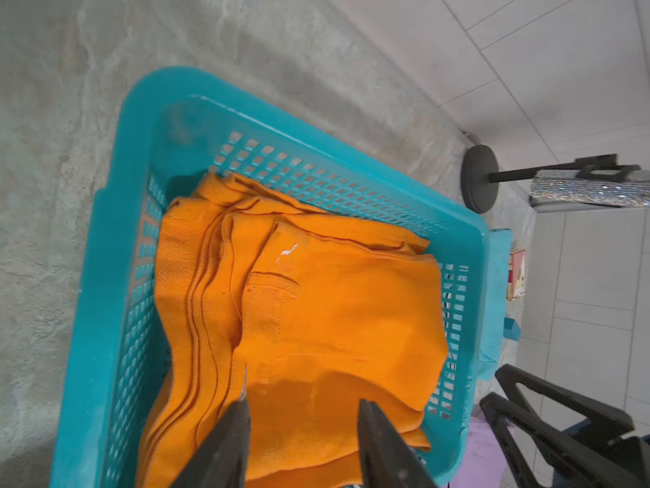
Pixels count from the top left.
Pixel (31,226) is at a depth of 162 mm.
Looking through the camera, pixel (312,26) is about 278 mm away.
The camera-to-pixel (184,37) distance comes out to 209 mm.
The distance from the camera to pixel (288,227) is 220 mm.
